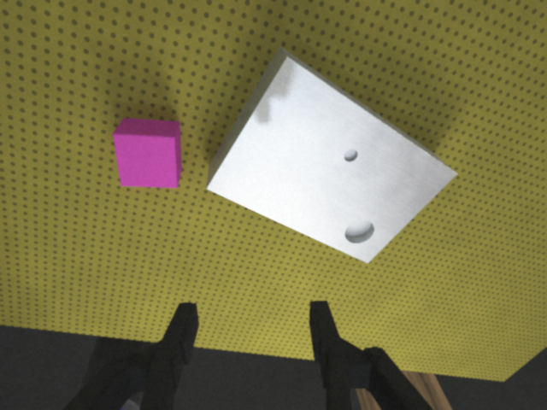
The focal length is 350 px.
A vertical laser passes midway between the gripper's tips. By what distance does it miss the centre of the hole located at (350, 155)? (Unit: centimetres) 9 centimetres.
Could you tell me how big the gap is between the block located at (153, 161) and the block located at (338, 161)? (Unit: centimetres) 2 centimetres.
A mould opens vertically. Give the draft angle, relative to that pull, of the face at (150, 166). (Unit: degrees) 90°.
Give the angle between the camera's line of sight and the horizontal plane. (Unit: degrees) 56°.
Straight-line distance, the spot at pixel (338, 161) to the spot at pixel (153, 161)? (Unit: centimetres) 14 centimetres.
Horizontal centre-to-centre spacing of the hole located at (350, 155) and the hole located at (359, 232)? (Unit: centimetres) 8 centimetres.
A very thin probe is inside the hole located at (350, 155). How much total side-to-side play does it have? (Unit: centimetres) 1 centimetre.
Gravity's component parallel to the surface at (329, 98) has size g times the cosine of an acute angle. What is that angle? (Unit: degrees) 90°.
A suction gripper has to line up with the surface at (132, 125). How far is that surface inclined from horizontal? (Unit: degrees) 90°.
